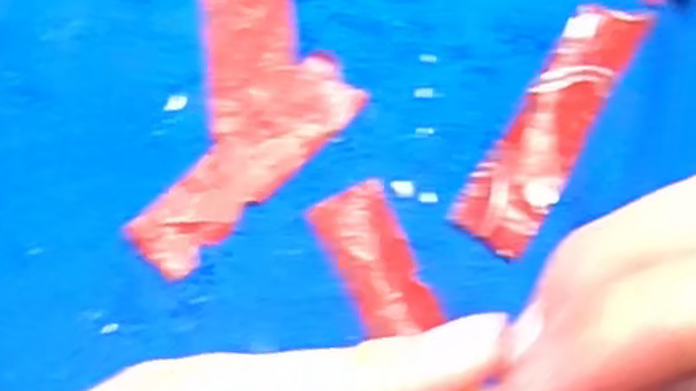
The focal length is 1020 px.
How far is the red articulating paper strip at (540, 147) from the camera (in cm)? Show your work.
Opposite edges: (627, 12), (481, 242)
Real size: about 5.8 cm
Size in the image = sqrt((627 - 481)^2 + (242 - 12)^2) = 272 px
Distance from the camera = focal length * real size / size in the image = 1020 * 5.8 / 272 = 21.8 cm
